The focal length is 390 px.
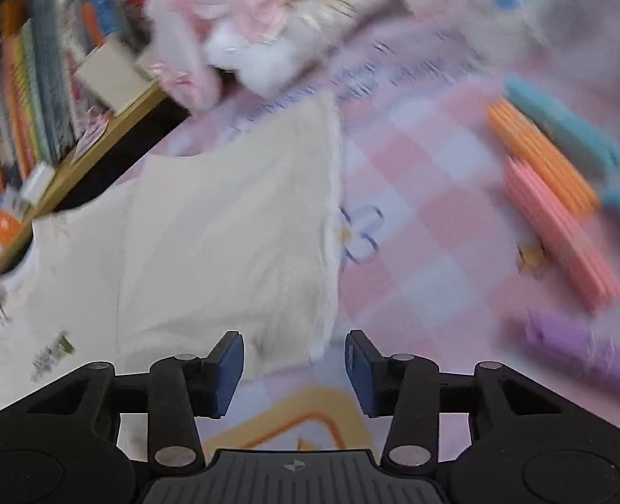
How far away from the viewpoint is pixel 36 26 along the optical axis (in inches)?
12.42

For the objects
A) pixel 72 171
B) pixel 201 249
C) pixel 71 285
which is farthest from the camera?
pixel 72 171

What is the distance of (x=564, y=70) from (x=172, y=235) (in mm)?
280

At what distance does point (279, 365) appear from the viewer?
0.601 feet

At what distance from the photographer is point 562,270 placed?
0.137 metres

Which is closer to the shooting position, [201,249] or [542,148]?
[542,148]

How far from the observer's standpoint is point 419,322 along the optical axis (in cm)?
16.0

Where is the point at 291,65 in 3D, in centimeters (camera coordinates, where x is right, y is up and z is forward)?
(-1.2, 13.8, 27.2)

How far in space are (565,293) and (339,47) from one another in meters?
0.253

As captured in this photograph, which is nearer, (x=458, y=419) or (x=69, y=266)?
(x=458, y=419)

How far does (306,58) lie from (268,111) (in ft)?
0.169

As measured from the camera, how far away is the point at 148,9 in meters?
0.299

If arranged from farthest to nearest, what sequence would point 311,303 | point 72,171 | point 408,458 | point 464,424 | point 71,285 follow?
1. point 72,171
2. point 71,285
3. point 311,303
4. point 464,424
5. point 408,458

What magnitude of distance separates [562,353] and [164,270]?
0.788 feet

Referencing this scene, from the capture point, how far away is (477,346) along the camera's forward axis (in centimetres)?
14.3

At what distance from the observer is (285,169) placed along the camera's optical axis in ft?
0.824

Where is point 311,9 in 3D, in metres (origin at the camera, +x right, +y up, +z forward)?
(0.003, 0.175, 0.250)

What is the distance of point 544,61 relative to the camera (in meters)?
0.182

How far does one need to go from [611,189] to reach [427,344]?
0.104m

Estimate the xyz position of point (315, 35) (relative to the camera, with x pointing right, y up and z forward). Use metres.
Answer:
(0.006, 0.157, 0.259)

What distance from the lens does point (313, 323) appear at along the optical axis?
0.609 ft

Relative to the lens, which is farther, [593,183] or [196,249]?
[196,249]

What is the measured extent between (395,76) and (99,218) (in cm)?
30.6
